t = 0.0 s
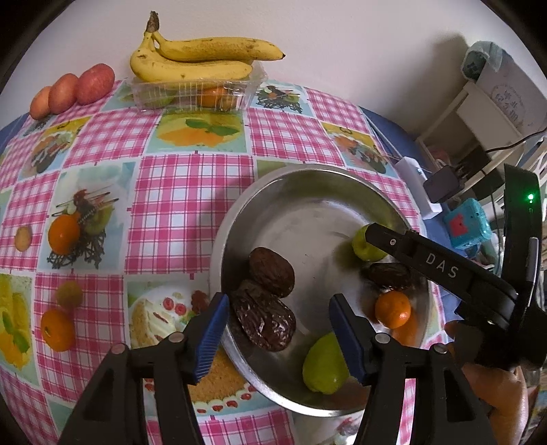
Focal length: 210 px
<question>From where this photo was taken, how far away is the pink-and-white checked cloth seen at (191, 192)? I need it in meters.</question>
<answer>0.182 m.</answer>
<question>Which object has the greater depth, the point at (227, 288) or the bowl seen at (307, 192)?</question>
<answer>The bowl seen at (307, 192).</answer>
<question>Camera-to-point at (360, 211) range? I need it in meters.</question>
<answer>0.229 m.</answer>
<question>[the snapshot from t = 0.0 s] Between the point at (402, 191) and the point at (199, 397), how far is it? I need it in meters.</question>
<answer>0.363 m.</answer>
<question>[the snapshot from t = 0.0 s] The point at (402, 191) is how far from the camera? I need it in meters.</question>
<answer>0.282 m.</answer>
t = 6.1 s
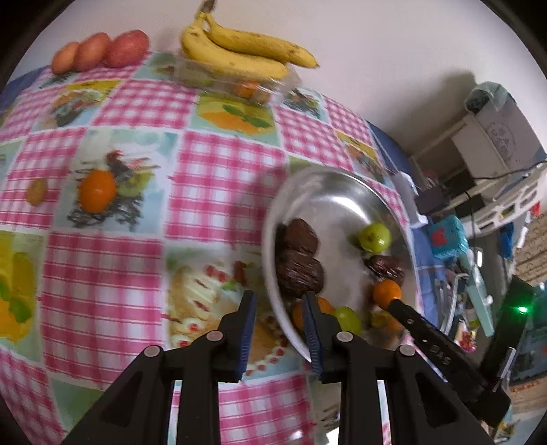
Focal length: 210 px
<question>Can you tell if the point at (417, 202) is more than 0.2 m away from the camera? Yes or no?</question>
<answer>Yes.</answer>
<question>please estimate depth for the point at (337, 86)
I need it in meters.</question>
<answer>0.364 m.</answer>
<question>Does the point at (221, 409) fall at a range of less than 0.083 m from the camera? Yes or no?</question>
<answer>No.</answer>
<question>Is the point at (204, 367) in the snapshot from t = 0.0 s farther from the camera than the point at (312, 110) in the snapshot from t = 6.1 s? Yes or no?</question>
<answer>No.</answer>
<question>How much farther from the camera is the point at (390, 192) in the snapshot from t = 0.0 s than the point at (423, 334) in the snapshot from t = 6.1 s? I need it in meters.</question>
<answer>0.141 m.</answer>
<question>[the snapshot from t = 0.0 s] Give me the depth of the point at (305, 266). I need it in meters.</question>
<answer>0.191 m.</answer>
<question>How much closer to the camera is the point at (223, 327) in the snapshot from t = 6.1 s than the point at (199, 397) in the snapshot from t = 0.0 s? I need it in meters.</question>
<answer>0.039 m.</answer>
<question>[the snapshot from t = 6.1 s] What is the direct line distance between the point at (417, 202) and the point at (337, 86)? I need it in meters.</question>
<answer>0.307 m.</answer>
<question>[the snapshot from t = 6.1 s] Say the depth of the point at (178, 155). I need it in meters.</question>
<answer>0.182 m.</answer>
